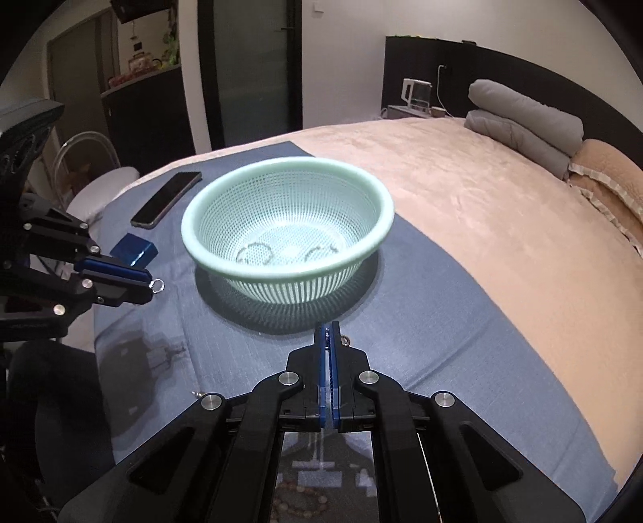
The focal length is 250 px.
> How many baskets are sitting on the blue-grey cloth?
One
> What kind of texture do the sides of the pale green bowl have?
A mesh of small holes
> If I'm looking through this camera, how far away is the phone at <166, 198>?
About 38 cm.
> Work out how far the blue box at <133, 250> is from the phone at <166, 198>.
About 14 cm.
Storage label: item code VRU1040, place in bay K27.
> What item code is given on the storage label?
VRU1040
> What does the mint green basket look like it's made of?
It appears to be made of plastic.
